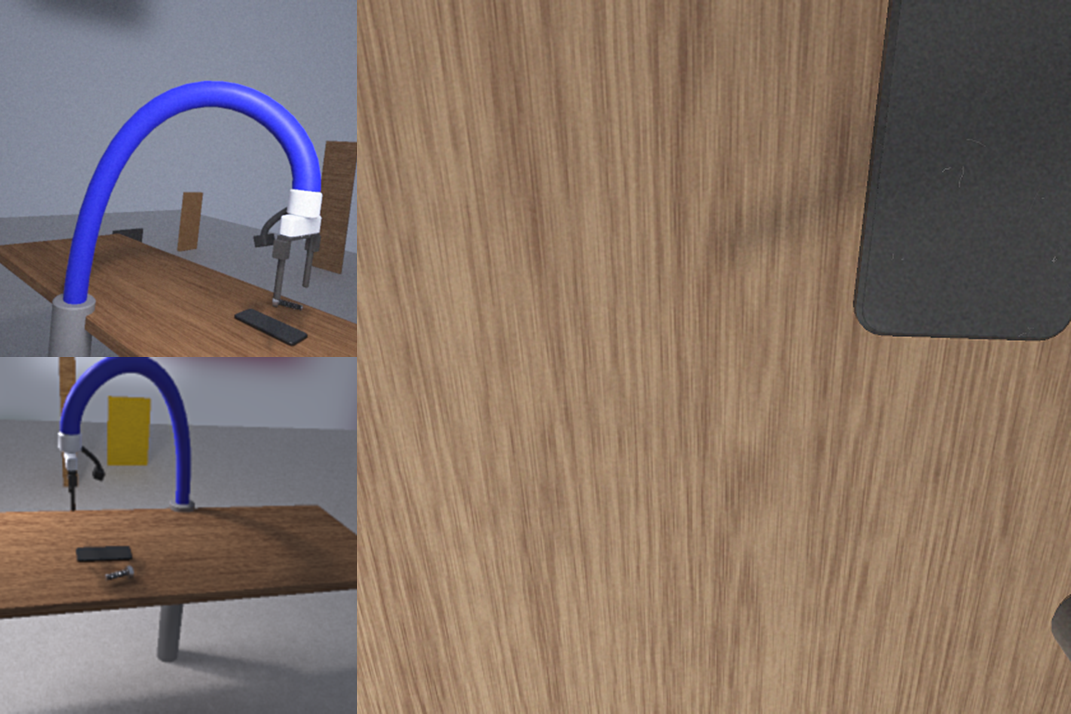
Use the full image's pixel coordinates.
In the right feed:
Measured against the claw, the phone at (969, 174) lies right.
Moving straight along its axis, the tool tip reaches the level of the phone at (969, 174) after 115 millimeters.
